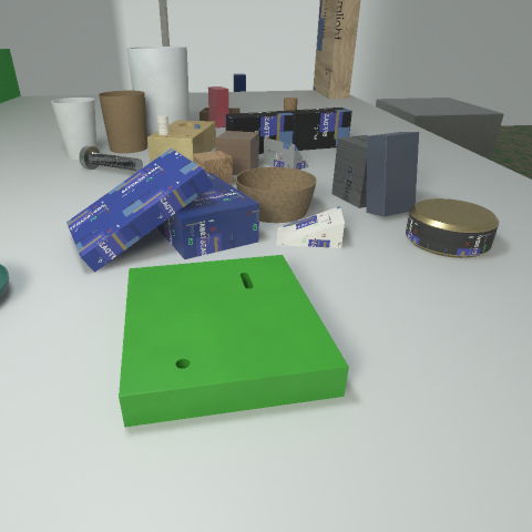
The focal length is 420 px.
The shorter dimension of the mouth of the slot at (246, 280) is 0.7 centimetres.
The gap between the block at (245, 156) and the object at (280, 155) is 1.9 centimetres.
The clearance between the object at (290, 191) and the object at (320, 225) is 1.3 centimetres.
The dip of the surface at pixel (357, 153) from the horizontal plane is 90 deg.
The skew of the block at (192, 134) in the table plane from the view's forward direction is 8 deg.
